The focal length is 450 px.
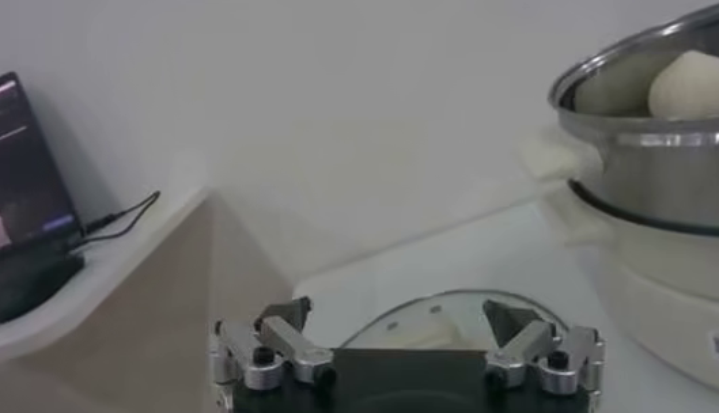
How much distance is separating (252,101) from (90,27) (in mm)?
248

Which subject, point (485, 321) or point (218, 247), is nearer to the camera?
point (485, 321)

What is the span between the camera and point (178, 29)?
0.631m

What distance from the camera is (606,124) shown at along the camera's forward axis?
0.275 metres

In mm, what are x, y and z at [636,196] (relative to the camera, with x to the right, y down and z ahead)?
(182, -7, 282)

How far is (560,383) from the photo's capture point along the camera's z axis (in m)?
0.140

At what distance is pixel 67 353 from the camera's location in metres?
0.858

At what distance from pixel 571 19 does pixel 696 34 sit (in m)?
0.192

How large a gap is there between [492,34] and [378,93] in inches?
6.80

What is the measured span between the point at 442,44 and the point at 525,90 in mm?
132

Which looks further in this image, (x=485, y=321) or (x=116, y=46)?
(x=116, y=46)

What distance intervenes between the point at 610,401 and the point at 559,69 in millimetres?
427

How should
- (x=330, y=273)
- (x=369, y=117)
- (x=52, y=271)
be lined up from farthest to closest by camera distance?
(x=330, y=273) > (x=369, y=117) > (x=52, y=271)

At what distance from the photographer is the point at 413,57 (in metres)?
0.609

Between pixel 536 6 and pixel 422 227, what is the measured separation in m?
0.350

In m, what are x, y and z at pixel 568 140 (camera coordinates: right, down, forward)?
(0.156, -0.049, 0.323)

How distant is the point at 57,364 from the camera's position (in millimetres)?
870

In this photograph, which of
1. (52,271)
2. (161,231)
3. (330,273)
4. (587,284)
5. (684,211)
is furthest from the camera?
(330,273)

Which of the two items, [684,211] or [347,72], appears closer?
[684,211]

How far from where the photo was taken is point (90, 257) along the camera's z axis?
1.871 ft

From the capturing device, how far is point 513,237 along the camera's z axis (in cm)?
60.1

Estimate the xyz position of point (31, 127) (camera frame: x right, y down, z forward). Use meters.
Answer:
(-0.483, -0.118, 0.676)

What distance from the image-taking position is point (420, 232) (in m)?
0.705
